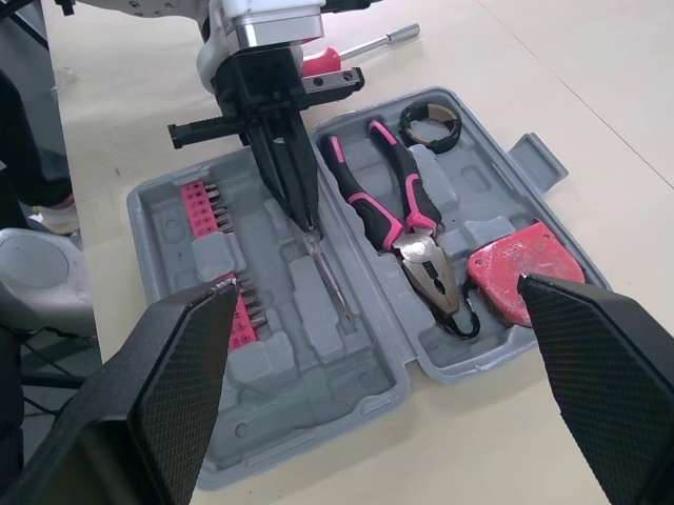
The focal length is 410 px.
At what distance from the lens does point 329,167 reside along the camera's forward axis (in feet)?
0.946

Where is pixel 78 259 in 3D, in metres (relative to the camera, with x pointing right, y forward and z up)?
(-0.248, 0.403, -0.004)

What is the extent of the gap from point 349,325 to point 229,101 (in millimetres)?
149

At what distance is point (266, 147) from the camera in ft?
0.816

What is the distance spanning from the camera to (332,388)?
0.223 metres

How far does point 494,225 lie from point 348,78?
0.130 meters

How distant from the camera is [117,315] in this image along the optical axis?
0.260 metres

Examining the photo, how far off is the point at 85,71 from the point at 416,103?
30.1 cm

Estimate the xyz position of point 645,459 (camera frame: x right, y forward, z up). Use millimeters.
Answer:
(46, 62, -30)

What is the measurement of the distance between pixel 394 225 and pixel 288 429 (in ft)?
0.430

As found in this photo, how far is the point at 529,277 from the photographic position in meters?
0.097

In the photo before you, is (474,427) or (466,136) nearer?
(474,427)

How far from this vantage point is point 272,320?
9.55 inches

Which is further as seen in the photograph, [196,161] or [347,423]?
[196,161]

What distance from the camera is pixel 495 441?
215 millimetres

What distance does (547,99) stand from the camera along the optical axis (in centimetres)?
33.3

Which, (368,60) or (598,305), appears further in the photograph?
(368,60)

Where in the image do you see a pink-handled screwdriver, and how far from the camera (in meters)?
[353, 54], 0.366 meters
